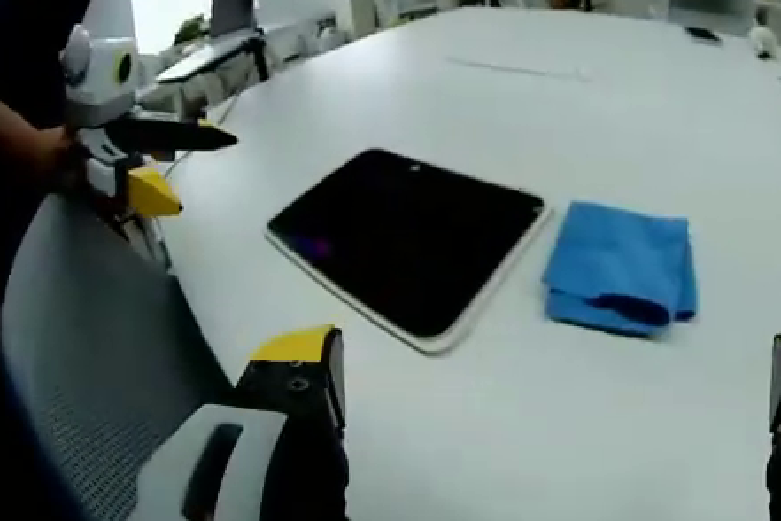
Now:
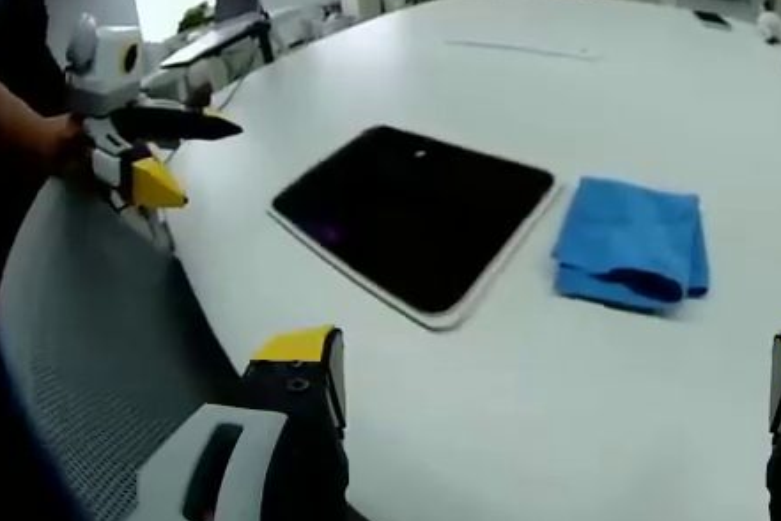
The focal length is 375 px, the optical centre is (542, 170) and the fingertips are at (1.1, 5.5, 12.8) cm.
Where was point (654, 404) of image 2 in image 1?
[643, 424]
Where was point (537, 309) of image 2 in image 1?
[529, 333]
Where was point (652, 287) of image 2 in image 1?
[640, 312]
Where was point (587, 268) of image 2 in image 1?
[576, 293]
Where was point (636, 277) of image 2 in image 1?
[625, 302]
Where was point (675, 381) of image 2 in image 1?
[664, 402]
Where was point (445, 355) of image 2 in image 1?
[439, 377]
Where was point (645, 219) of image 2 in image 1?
[635, 244]
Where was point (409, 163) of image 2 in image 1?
[402, 186]
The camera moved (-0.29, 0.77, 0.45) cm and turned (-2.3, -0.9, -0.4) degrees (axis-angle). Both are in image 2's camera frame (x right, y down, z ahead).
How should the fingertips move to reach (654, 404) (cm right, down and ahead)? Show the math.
Match in image 1: (643, 424)
Lens distortion: too large to triangulate
Estimated depth ≈ 15.8 cm
Right of the camera ≈ 5.7 cm
Down from the camera ≈ 11.9 cm
Offset = (right, down, depth) − fingertips = (5.7, 11.9, 15.8) − (1.1, 5.5, 12.8) = (4.6, 6.4, 3.0) cm
If I closed now, would that point be between the fingertips? no
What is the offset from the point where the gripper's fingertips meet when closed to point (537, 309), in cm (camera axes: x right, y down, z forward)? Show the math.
Match in image 1: (529, 333)
Lens distortion: small
With the camera's turn undone = (529, 333) rotated by (2.3, 0.9, 0.4) degrees = (534, 315)
Parallax in y = 315 − 309 = 6 px, too small to triangulate
Estimated depth ≈ 21.1 cm
Right of the camera ≈ -0.3 cm
Down from the camera ≈ 8.2 cm
Offset = (right, down, depth) − fingertips = (-0.3, 8.2, 21.1) − (1.1, 5.5, 12.8) = (-1.4, 2.7, 8.3) cm
If I closed now, would that point be between the fingertips? no
